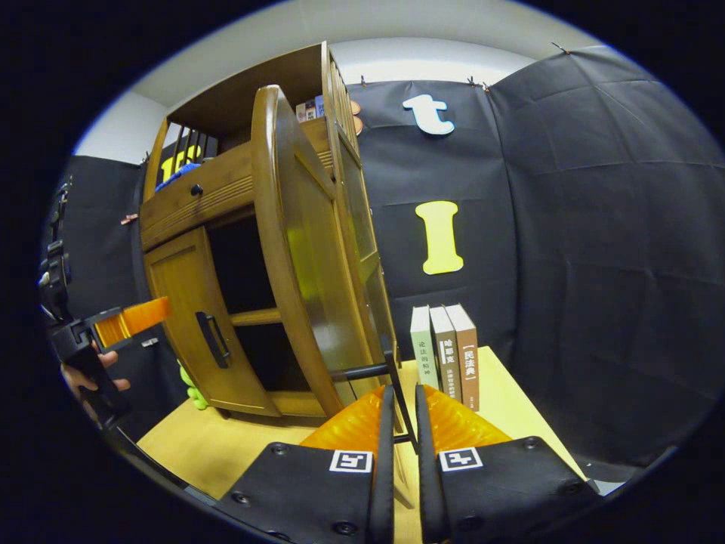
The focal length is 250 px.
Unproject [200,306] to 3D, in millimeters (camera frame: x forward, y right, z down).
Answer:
(429, -352, 78)

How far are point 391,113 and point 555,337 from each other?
126.4cm

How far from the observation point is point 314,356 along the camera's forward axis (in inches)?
4.08

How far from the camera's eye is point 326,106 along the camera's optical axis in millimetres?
346

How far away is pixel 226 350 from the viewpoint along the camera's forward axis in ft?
1.413

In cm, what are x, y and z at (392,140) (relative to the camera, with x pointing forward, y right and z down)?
(84.1, 10.1, -60.5)

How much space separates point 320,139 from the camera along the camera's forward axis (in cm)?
34.4

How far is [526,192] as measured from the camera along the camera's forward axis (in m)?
0.770

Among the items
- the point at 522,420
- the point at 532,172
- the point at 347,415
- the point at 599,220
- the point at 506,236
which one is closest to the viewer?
the point at 347,415

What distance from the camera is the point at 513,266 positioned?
35.36 inches

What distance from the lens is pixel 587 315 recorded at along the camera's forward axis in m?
0.540

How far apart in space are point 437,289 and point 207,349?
0.826 meters

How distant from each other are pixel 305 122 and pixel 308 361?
42.9 centimetres

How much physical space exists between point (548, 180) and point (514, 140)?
29.0 cm

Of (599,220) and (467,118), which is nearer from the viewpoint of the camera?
(599,220)

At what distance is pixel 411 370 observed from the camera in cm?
68.4

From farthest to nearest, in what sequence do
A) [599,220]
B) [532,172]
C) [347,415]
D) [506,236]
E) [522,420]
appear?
[506,236], [532,172], [599,220], [522,420], [347,415]

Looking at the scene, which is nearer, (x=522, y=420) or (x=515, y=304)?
(x=522, y=420)

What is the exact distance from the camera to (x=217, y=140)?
2.429 feet

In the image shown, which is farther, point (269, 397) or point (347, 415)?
point (269, 397)

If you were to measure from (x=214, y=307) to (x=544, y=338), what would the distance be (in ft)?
3.702

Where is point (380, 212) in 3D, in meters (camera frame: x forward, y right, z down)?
(0.886, 0.063, -0.255)

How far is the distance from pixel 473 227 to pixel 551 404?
0.979 metres
